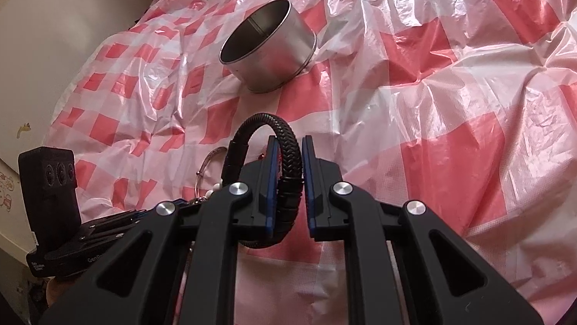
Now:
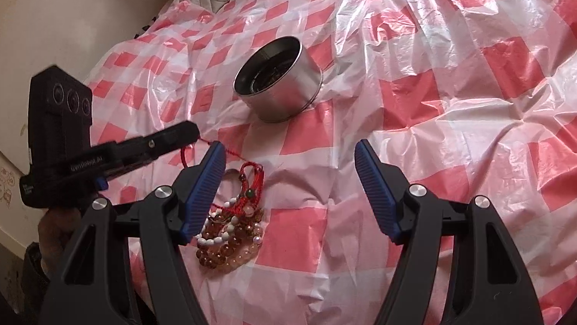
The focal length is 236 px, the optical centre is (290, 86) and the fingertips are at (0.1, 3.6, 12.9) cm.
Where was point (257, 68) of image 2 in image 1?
[245, 37]
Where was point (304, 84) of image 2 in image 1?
[296, 46]
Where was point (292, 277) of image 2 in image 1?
[290, 270]
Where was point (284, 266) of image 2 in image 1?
[280, 256]
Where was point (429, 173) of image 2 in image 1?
[453, 125]
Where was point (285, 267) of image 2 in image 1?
[281, 257]
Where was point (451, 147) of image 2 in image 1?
[475, 94]
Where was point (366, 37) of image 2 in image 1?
out of view
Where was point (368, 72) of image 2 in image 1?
[366, 25]
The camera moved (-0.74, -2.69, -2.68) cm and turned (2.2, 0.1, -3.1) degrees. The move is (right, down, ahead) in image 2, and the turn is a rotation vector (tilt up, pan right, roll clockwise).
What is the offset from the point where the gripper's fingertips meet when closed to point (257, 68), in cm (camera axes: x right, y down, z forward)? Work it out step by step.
In image 1: (245, 37)
Lens distortion: small
With the camera's turn undone = (245, 37) rotated by (-2.2, -0.1, 3.1) degrees = (247, 44)
Parallax in y = 44 - 68 = -24 px
Pixels from centre = 44 - 86 = -42 px
Depth = (focal length × move down - pixels from centre × move ahead) / parallax = (236 × (-2.69) - (-42) × (-2.68)) / (-24) = (-634.84 - 112.56) / (-24) = -747.4 / (-24) = 31.1 cm
Right of the camera = (x - centre x) × depth / focal length = (257 - 290) × 31.1 / 236 = -4.3 cm
Down from the camera = (y - centre y) × depth / focal length = (68 - 86) × 31.1 / 236 = -2.4 cm
Offset = (right, down, depth) - fingertips = (-4.3, -2.4, 31.1) - (0.1, 3.6, 12.9) = (-4.4, -6.0, 18.2) cm
Is that point where the fingertips would close? no
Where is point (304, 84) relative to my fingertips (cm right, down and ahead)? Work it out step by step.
In image 1: (296, 46)
Lens distortion: small
With the camera's turn undone = (296, 46) rotated by (-2.2, -0.1, 3.1) degrees = (297, 56)
Parallax in y = 56 - 84 = -28 px
Pixels from centre = 56 - 86 = -30 px
Depth = (focal length × move down - pixels from centre × move ahead) / parallax = (236 × (-2.69) - (-30) × (-2.68)) / (-28) = (-634.84 - 80.4) / (-28) = -715.24 / (-28) = 25.5 cm
Right of the camera = (x - centre x) × depth / focal length = (304 - 290) × 25.5 / 236 = 1.5 cm
Down from the camera = (y - centre y) × depth / focal length = (84 - 86) × 25.5 / 236 = -0.2 cm
Offset = (right, down, depth) - fingertips = (1.5, -0.2, 25.5) - (0.1, 3.6, 12.9) = (1.4, -3.8, 12.6) cm
Is that point where the fingertips would close? no
